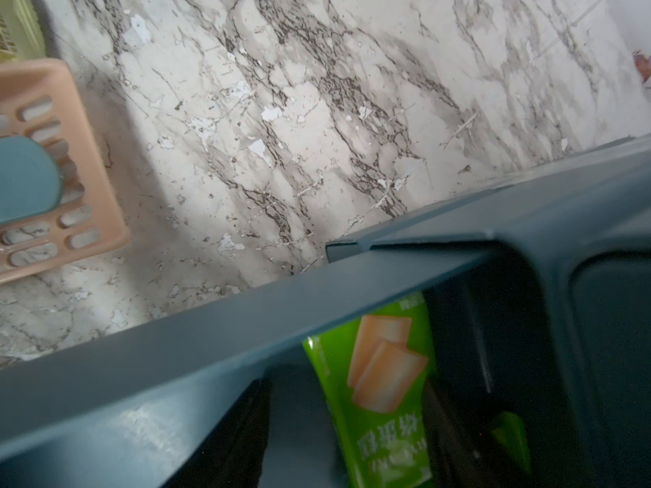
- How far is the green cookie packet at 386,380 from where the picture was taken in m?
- 0.095 meters or so.
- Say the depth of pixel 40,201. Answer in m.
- The depth is 0.133 meters.
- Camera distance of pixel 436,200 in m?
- Estimated at 0.209 meters.
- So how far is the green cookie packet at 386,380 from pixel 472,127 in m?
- About 0.207 meters apart.
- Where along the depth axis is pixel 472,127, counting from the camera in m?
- The depth is 0.218 meters.
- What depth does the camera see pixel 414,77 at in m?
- It's roughly 0.205 meters from the lens.
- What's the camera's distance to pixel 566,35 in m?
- Roughly 0.247 meters from the viewpoint.
